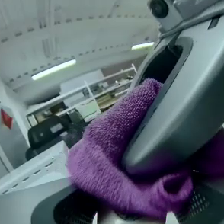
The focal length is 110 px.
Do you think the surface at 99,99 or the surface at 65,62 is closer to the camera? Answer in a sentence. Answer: Looking at the surface at 99,99 and the surface at 65,62, the camera sits closer to the surface at 65,62.
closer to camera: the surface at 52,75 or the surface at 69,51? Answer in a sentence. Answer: When the surface at 52,75 and the surface at 69,51 are compared by distance to the camera, the closer is the surface at 69,51.
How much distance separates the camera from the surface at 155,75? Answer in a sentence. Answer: The distance from the camera to the surface at 155,75 is 0.11 m.
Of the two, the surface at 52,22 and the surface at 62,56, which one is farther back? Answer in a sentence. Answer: Seen from the camera, of the surface at 52,22 and the surface at 62,56 the further one is the surface at 62,56.
